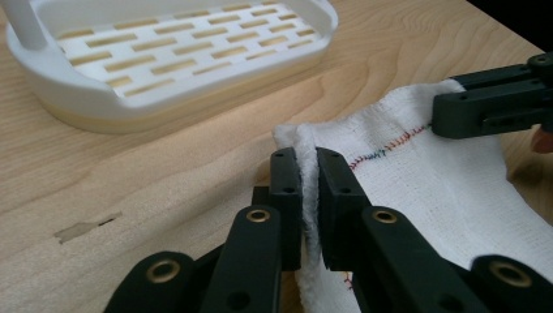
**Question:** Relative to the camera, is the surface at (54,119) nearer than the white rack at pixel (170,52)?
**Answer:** Yes

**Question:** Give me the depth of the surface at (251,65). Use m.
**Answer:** Approx. 0.144 m

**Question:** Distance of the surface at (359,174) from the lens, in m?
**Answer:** Approx. 0.128 m

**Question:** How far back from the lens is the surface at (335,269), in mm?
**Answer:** Approx. 80 mm

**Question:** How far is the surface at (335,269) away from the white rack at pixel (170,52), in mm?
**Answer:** Approx. 122 mm

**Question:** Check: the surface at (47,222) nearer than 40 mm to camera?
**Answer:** No

